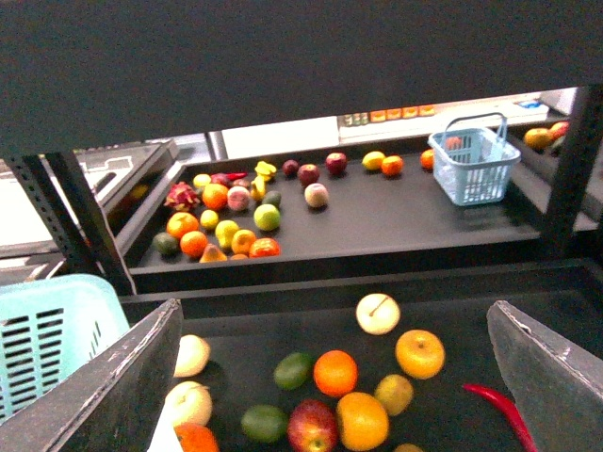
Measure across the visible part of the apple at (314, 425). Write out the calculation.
Physical span ≈ 8.1 cm
Opposite edges: (287, 425), (336, 425)
Apparent span = 336 - 287 = 49 px
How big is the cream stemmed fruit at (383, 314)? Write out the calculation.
Physical span ≈ 9.6 cm
Opposite edges: (355, 314), (399, 314)
Apparent span = 399 - 355 = 44 px
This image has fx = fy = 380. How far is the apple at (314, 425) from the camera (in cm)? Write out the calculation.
Distance from the camera = focal length · physical span / apparent span = 380 · 8.1 / 49 = 62.8 cm
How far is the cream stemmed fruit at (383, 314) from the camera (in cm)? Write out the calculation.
Distance from the camera = focal length · physical span / apparent span = 380 · 9.6 / 44 = 82.9 cm
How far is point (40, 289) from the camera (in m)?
0.389
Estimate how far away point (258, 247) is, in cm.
115.5
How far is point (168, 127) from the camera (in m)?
0.310
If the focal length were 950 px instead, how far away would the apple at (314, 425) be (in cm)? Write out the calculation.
Distance from the camera = focal length · physical span / apparent span = 950 · 8.1 / 49 = 157.0 cm
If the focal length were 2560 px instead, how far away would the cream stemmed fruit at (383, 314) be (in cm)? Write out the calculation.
Distance from the camera = focal length · physical span / apparent span = 2560 · 9.6 / 44 = 558.5 cm
